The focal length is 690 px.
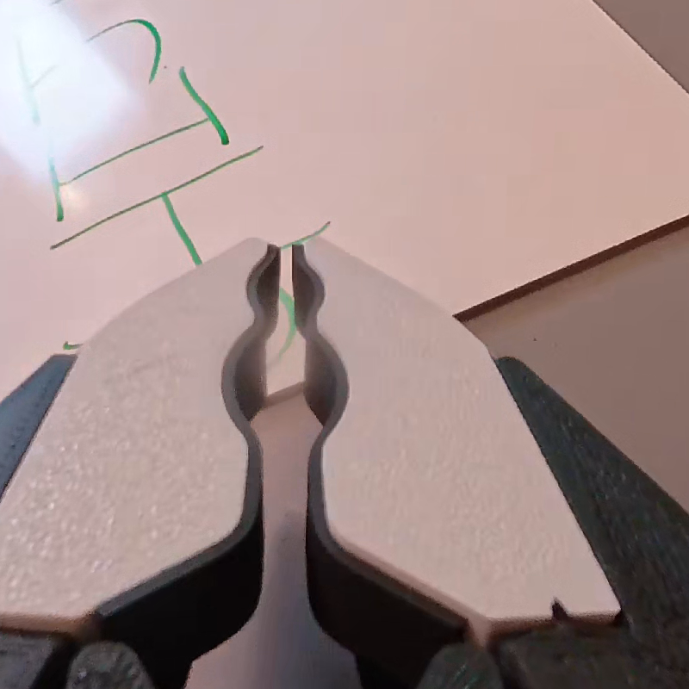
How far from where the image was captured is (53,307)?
0.640 ft

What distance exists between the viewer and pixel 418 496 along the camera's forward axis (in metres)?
0.078

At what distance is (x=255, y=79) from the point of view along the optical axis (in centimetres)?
22.2

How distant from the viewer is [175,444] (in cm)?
8.1

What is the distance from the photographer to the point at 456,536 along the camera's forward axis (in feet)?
0.244

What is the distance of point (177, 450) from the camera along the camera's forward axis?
0.081m

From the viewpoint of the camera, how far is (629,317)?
0.168m
